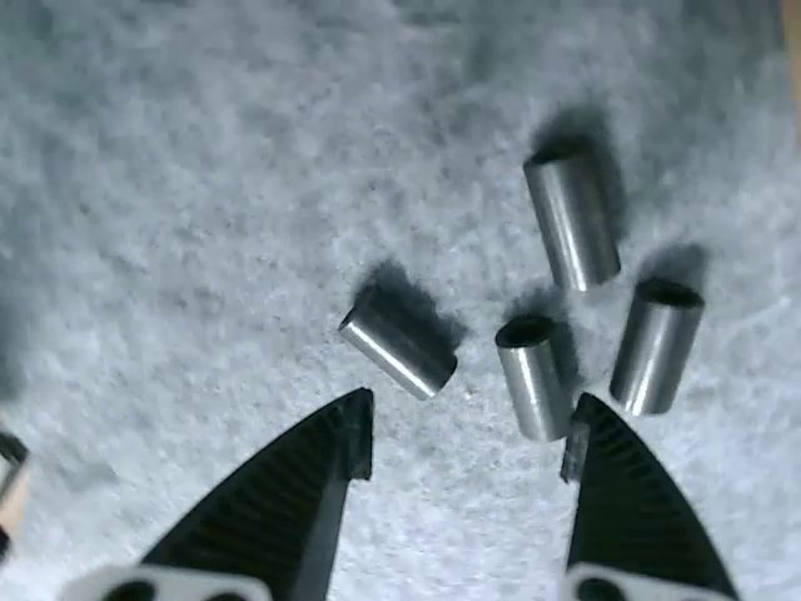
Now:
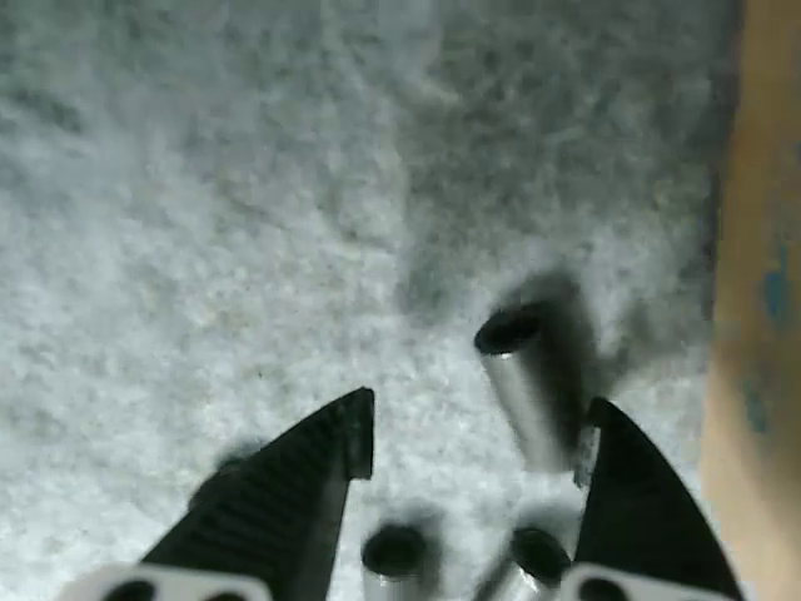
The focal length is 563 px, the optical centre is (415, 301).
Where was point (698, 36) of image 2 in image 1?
out of view
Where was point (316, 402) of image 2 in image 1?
[411, 175]
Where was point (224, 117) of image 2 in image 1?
out of view
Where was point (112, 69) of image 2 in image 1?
out of view
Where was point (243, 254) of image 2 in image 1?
[319, 48]
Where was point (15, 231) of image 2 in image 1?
[141, 99]
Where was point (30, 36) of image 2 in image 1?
out of view
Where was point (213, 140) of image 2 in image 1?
out of view
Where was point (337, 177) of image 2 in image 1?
out of view
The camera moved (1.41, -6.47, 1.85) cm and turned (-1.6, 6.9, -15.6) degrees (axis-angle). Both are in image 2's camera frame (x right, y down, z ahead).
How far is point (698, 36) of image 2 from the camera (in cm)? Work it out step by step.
In image 1: out of view, so can't triangulate
Depth ~ 9.5 cm
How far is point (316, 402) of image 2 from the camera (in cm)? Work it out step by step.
In image 1: (411, 175)
Lens distortion: small
Without the rotation = (411, 175) rotated by (1.6, -6.9, 15.6) degrees = (380, 152)
Disparity in y = 152 - 402 = -250 px
Pixels from centre = 152 - 301 = -149 px
Depth = (focal length * move down - pixels from centre * move ahead) / disparity = (563 * (-6.47) - (-149) * 1.85) / (-250) = (-3642.61 - (-275.65)) / (-250) = -3366.96 / (-250) = 13.5 cm
